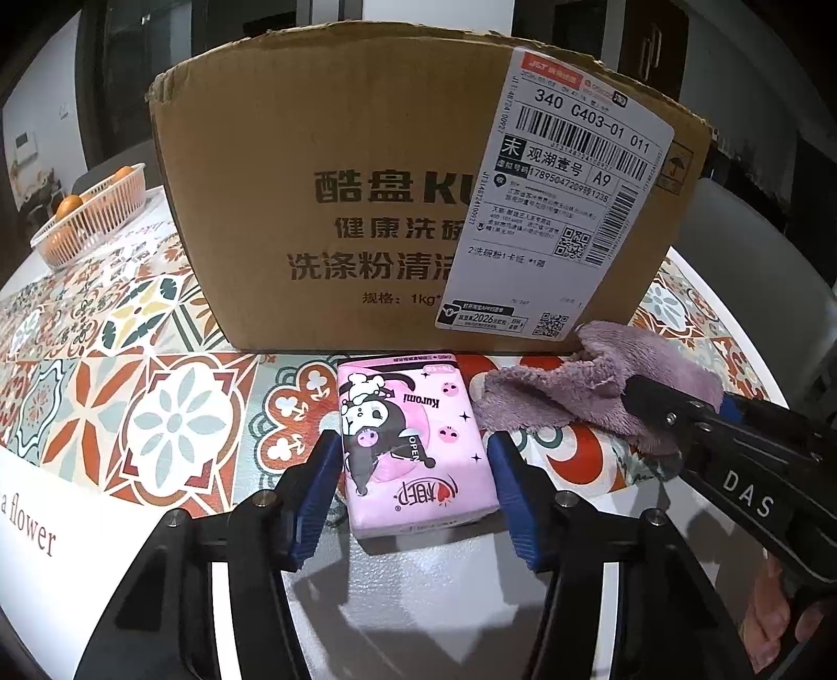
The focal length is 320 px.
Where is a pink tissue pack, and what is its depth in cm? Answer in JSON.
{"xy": [414, 454], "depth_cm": 10.6}
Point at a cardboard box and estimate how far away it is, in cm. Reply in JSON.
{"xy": [301, 143], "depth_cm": 8.3}
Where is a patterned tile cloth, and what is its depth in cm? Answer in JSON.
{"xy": [146, 381], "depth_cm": 14.6}
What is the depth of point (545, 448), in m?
0.138
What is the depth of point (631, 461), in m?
0.132
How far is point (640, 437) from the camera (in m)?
0.131
